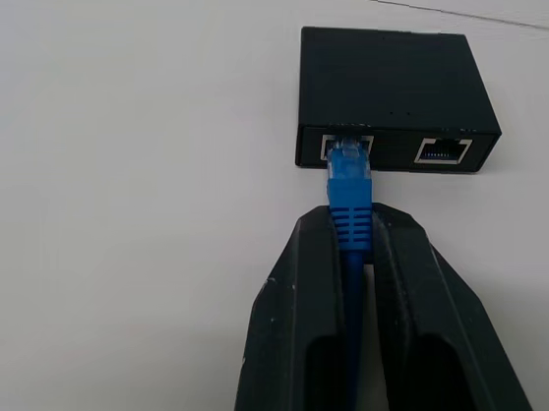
For a 100 millimeters opening, is the small black box narrow enough? Answer yes or no.
yes
Where along the depth axis is the small black box, counting from the camera? Roughly is fine.
Estimated at 107 millimeters.
